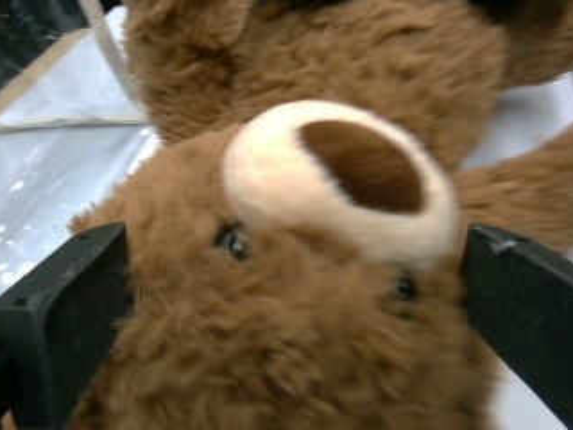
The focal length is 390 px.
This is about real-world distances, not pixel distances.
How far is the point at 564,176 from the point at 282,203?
95 millimetres

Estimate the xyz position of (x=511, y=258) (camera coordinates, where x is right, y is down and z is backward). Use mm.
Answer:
(42, 8, -75)

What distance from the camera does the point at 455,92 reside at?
16.5 centimetres

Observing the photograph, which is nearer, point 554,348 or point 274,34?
point 554,348

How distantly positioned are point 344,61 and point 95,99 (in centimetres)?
28.0

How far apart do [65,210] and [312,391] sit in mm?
256

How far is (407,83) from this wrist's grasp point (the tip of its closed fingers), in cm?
8.8

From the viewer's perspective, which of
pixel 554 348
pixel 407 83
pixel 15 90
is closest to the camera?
pixel 554 348

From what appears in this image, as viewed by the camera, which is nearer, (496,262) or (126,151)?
(496,262)

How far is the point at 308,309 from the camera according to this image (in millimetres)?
76

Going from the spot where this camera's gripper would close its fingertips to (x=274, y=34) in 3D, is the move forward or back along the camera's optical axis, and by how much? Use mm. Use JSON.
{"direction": "forward", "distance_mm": 61}

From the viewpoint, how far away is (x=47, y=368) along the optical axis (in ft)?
0.168

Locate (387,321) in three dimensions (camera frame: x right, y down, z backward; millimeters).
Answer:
(20, 21, -78)

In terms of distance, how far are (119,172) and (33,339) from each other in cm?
25.6

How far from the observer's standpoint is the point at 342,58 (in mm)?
164

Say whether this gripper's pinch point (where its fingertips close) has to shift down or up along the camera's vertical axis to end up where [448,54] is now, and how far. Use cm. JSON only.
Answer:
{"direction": "up", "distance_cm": 7.2}

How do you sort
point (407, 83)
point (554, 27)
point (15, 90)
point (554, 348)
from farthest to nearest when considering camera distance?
point (15, 90) > point (554, 27) > point (407, 83) > point (554, 348)

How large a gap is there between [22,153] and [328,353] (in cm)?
35.5

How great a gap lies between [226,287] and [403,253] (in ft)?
0.132

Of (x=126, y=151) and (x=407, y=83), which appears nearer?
(x=407, y=83)

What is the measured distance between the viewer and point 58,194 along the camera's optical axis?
0.914ft

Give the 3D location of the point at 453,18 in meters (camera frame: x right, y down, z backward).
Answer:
(0.070, -0.082, -0.167)

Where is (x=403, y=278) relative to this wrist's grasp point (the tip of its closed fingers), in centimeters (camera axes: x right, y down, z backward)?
(2.3, 0.7, 2.6)

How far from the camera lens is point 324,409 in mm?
71

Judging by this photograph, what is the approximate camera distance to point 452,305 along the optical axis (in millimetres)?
88

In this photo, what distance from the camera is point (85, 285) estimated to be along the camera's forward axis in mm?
61

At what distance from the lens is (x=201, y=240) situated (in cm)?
8.7
